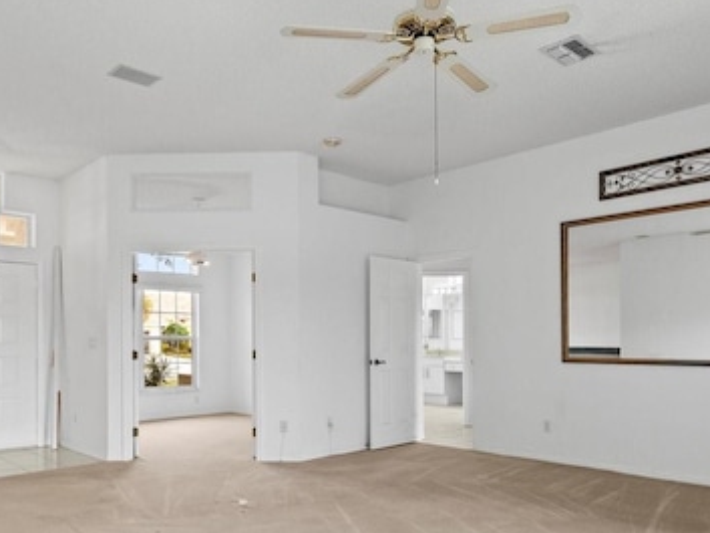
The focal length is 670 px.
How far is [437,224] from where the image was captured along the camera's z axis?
294 inches

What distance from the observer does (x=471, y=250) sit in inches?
278

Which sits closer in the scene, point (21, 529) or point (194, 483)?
point (21, 529)

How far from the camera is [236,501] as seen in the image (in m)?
4.62

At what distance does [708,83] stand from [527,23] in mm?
2679

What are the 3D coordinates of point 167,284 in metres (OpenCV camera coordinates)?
(-2.73, 0.28, 9.60)

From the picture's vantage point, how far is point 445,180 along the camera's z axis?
7439 mm

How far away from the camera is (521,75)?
481 centimetres

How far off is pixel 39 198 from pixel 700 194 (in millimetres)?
6476

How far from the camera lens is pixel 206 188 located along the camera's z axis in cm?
656

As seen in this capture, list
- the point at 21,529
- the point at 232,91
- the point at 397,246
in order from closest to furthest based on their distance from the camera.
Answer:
the point at 21,529 → the point at 232,91 → the point at 397,246

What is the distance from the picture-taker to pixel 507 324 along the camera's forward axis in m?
6.64

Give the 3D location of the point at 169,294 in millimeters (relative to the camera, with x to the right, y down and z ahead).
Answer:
(-2727, 427, 9701)

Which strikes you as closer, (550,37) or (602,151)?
(550,37)

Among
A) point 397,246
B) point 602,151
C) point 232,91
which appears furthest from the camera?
point 397,246

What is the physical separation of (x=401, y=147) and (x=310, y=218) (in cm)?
109

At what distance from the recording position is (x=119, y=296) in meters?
6.30

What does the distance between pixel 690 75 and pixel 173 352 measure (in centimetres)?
742

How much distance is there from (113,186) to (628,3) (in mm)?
4642

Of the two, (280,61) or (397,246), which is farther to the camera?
(397,246)

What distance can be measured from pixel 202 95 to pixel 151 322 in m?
5.24

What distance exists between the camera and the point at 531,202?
658 cm

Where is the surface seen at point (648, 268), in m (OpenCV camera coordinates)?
(2.47, 0.03, 5.77)
